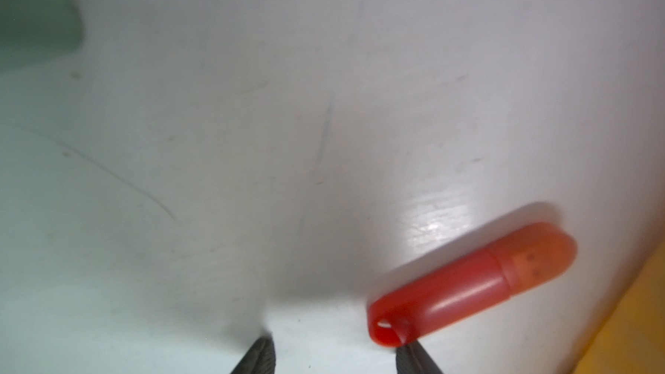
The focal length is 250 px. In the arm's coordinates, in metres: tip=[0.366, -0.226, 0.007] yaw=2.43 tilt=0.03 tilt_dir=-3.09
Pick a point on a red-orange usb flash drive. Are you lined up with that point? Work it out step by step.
Red-orange usb flash drive: at (476, 285)
Going straight down, the gripper lands at: (339, 348)
Gap right in the image ≈ 0.039 m
Gap up in the image ≈ 0.035 m
Image right, in the arm's axes = (cos(yaw), sin(yaw)) = (cos(2.43), sin(2.43)) = (-0.757, 0.653)
Image up, in the arm's axes = (-sin(yaw), cos(yaw)) = (-0.653, -0.757)
Move = gap right · image right + gap up · image up = 0.039 · (-0.757, 0.653) + 0.035 · (-0.653, -0.757) = (-0.052, -0.001) m
Target = tip + move = (0.366, -0.226) + (-0.052, -0.001) = (0.314, -0.227) m
Distance to move = √((-0.052)² + (-0.001)²) = 0.052 m
Lined up (within 0.02 m)? 0.052 ≥ 0.02, so no
